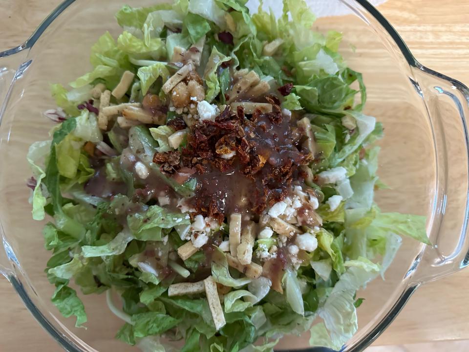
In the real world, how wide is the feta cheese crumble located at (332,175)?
0.8 cm
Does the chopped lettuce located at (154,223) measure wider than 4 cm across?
no
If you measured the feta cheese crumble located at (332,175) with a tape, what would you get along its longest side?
1.7 cm
